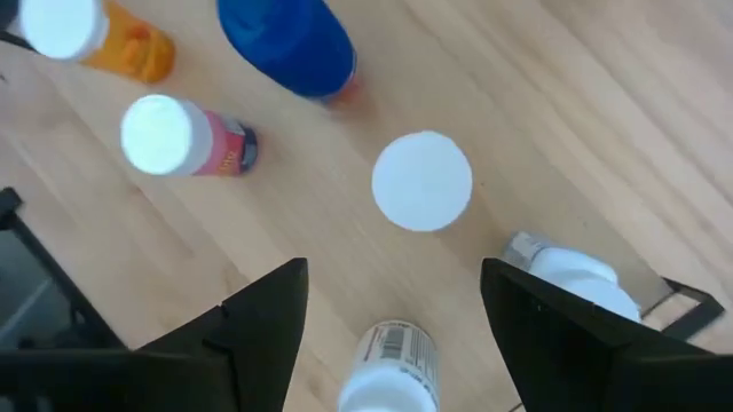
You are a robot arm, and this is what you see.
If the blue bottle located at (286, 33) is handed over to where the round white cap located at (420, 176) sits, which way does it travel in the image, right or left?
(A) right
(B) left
A

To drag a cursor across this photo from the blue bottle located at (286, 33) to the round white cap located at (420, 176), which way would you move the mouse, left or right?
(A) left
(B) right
B

